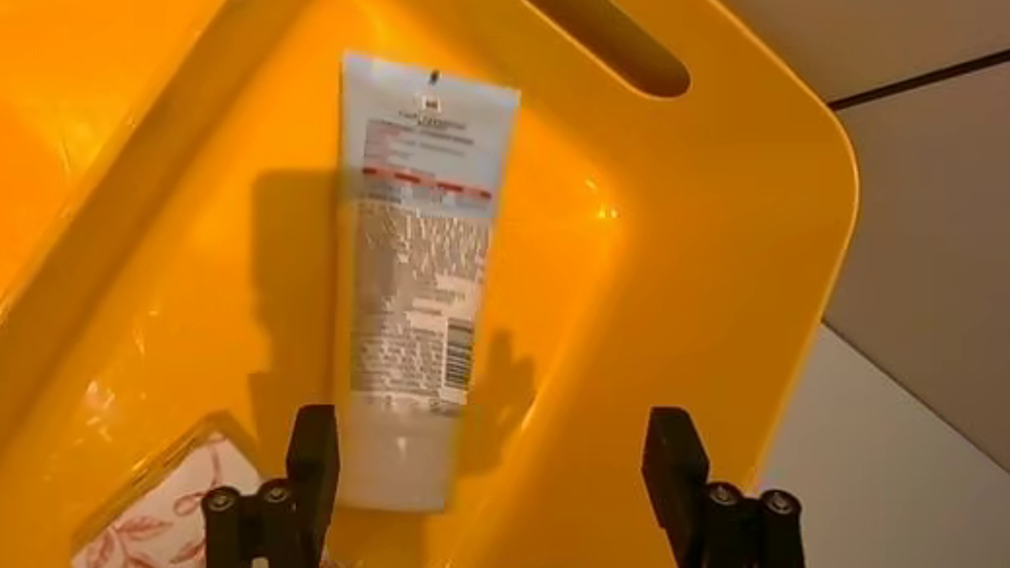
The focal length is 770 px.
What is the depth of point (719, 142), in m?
0.290
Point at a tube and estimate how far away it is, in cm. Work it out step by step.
Pixel: (411, 281)
Edge pixels: (369, 507), (432, 70)
Apparent size = √((432 - 369)² + (507 - 70)²) = 442 px
True size ≈ 16.8 cm
Distance from the camera = focal length × true size / apparent size = 770 × 16.8 / 442 = 29.3 cm
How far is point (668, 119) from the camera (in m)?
0.294
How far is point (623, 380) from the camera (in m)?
0.312
